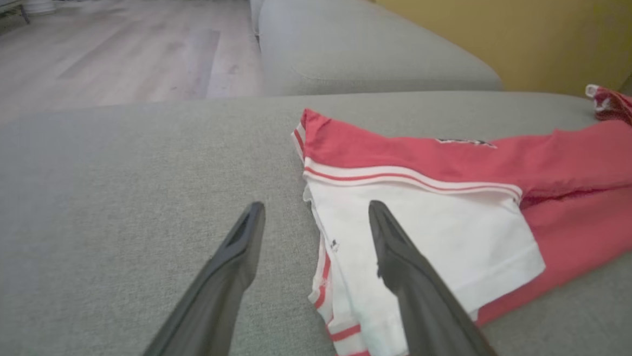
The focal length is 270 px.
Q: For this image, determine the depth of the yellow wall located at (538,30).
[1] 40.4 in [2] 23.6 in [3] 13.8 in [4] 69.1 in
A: 2
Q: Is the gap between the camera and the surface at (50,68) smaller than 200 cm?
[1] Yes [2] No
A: 1
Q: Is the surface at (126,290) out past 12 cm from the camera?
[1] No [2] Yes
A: 2
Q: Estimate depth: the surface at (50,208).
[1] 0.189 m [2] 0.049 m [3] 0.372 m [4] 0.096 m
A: 1
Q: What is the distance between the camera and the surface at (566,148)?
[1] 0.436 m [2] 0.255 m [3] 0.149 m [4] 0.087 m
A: 2
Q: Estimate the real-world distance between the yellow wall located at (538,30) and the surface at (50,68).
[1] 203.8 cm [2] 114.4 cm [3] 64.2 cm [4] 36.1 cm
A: 1
